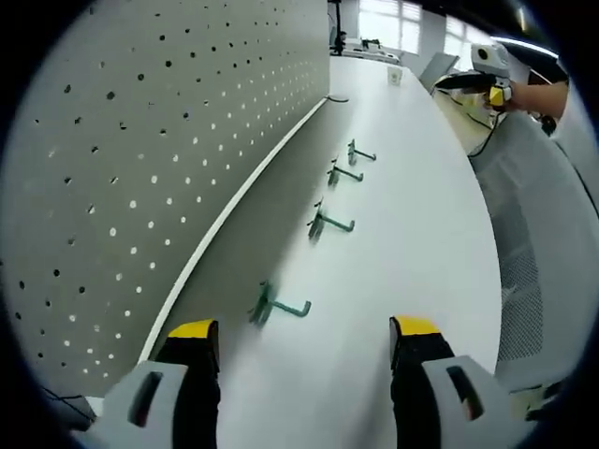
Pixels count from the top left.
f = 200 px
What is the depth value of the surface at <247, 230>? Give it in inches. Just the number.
8.3
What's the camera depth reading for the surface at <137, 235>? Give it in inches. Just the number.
4.4
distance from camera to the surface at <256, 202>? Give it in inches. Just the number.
9.3
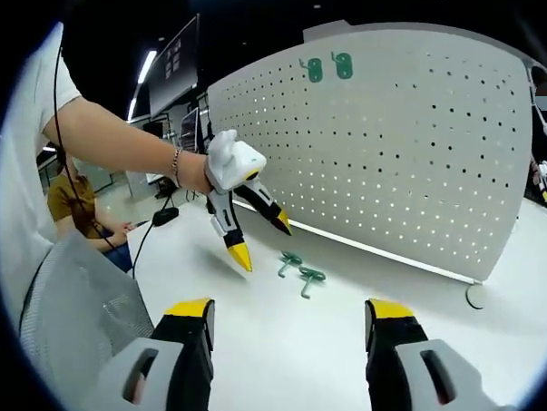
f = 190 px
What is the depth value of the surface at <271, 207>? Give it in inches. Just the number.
13.4
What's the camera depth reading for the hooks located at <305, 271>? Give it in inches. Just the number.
11.2
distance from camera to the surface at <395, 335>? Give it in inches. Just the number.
2.2
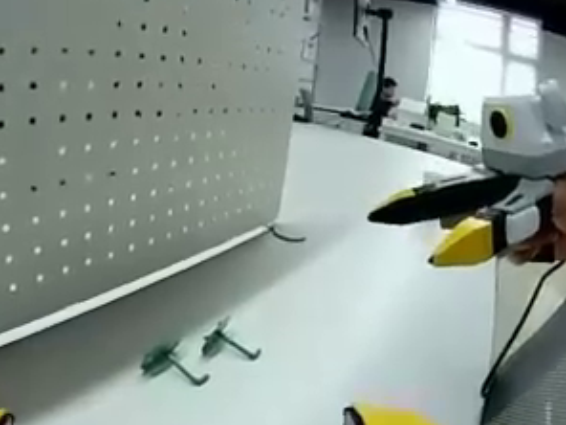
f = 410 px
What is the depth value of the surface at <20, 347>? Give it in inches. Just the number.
10.4
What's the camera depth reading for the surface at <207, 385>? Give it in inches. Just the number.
11.3
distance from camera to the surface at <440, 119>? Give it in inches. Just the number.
150.1
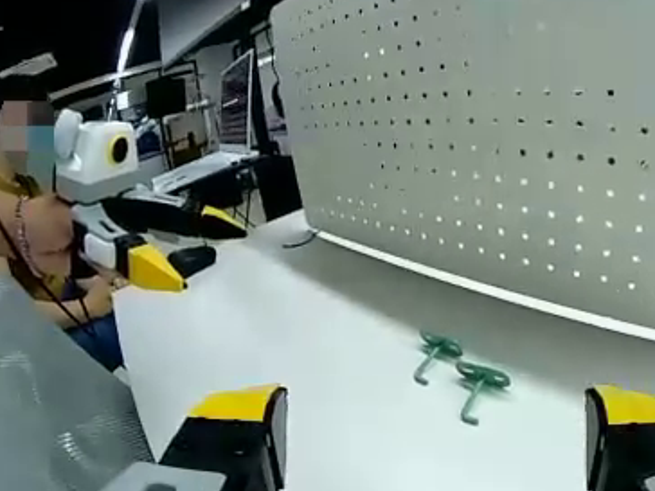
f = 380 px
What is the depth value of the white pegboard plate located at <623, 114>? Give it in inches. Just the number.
7.6
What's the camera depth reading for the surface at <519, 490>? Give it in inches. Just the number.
6.8
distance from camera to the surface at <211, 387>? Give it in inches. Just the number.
13.3
